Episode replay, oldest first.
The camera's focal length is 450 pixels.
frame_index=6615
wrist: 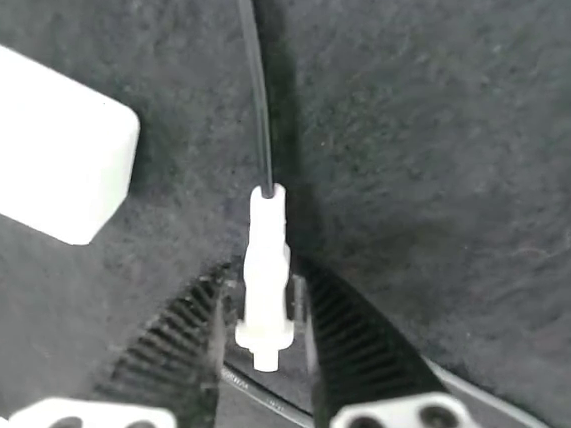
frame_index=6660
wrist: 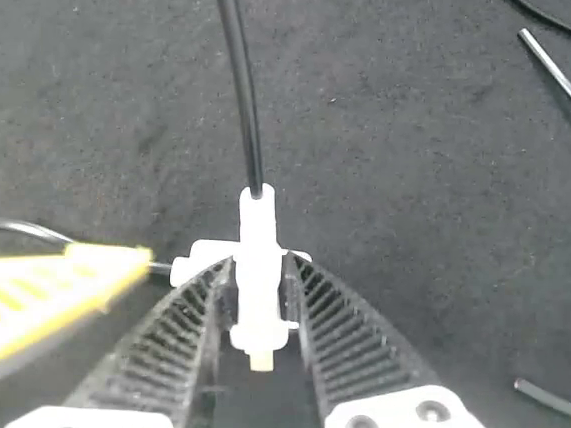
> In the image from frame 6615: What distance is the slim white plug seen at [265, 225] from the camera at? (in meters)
0.107 m
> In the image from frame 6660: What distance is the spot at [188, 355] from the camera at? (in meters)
0.090 m
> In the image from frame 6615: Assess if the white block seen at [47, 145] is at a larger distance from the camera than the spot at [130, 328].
No
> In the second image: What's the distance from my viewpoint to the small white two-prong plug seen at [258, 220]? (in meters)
0.117 m
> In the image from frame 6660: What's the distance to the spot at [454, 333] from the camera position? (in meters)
0.193 m
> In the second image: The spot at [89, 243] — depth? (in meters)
0.201 m
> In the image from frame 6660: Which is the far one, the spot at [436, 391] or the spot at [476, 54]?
The spot at [476, 54]
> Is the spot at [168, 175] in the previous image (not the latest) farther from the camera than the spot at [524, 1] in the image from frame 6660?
No
